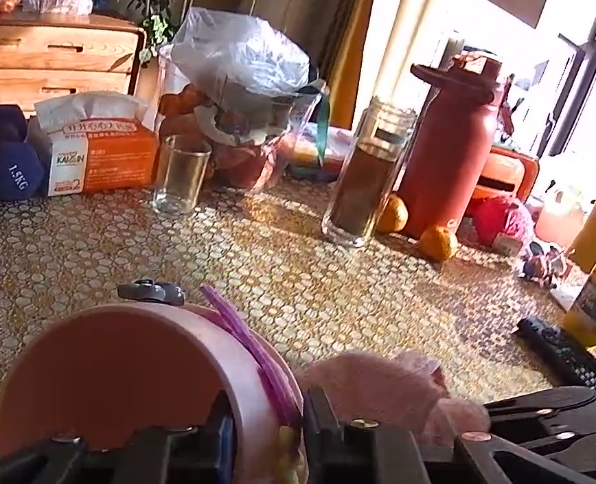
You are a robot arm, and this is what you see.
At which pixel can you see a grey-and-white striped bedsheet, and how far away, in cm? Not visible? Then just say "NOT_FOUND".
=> NOT_FOUND
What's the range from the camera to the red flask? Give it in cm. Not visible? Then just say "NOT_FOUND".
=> 64.1 centimetres
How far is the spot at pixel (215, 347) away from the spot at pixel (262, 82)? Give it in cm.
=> 47.0 centimetres
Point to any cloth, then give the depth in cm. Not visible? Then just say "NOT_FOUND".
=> (379, 384), 22.6 centimetres
